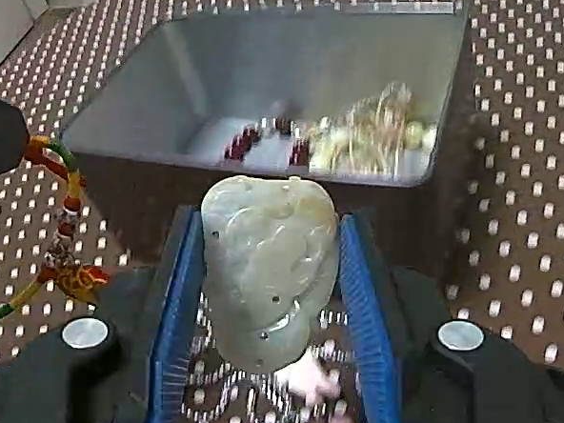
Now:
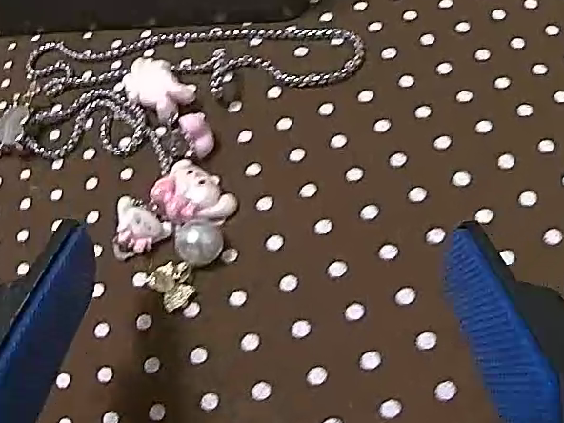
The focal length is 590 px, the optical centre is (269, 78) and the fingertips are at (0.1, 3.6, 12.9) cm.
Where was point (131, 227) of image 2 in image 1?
out of view
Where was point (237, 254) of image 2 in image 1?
out of view
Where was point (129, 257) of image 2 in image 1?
out of view
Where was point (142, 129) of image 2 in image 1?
[288, 411]
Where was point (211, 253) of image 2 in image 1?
out of view
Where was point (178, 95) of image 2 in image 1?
[325, 389]
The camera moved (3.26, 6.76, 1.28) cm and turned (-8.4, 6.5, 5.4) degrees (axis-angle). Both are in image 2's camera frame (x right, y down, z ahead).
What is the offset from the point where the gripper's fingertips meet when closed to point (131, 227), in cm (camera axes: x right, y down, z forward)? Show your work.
In image 1: out of view, so can't triangulate
Depth by eye ≈ 14.0 cm
Right of the camera ≈ -3.4 cm
Down from the camera ≈ 3.7 cm
Offset = (right, down, depth) − fingertips = (-3.4, 3.7, 14.0) − (0.1, 3.6, 12.9) = (-3.5, 0.1, 1.1) cm
Is that point where the fingertips would close? maybe
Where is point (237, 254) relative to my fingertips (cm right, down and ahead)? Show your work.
In image 1: out of view, so can't triangulate
Depth by eye ≈ 13.7 cm
Right of the camera = (x − centre x) × depth ÷ focal length = (237 − 269) × 13.7 ÷ 590 = -0.7 cm
Down from the camera = (y − centre y) × depth ÷ focal length = (254 − 78) × 13.7 ÷ 590 = 4.1 cm
Offset = (right, down, depth) − fingertips = (-0.7, 4.1, 13.7) − (0.1, 3.6, 12.9) = (-0.8, 0.5, 0.8) cm
Is that point where the fingertips would close? maybe
